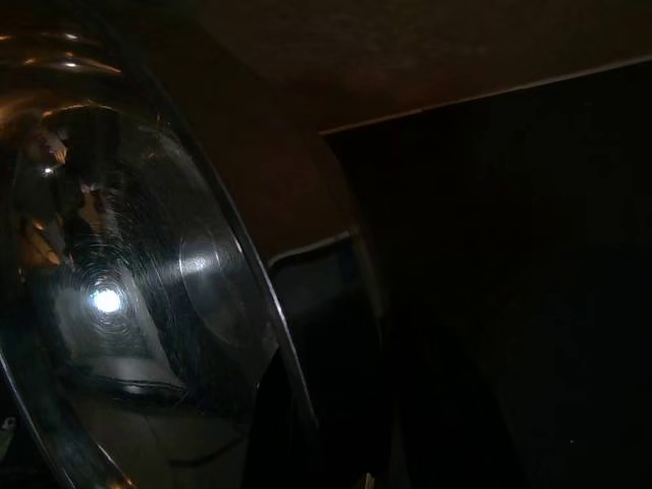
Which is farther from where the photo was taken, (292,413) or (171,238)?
(171,238)

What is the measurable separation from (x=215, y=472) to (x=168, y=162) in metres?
0.126

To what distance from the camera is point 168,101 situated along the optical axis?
0.063m

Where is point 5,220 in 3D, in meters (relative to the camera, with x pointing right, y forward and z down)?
(-0.131, 0.168, -0.007)

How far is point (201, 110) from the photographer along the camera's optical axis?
0.217 feet

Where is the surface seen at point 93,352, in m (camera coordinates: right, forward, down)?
(-0.103, 0.182, 0.051)

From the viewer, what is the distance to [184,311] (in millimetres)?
159

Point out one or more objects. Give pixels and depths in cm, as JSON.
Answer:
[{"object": "bowl", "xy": [122, 306], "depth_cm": 17.1}]

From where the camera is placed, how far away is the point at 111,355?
0.590 ft

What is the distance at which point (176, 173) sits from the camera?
0.448ft

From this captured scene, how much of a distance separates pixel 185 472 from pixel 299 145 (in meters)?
0.161

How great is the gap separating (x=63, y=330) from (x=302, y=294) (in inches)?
6.46

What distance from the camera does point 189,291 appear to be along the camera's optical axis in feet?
0.510

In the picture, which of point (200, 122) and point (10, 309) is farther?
point (10, 309)

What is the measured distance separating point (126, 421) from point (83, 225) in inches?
3.53

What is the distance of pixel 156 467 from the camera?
17.9cm

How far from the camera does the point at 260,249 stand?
0.064 m
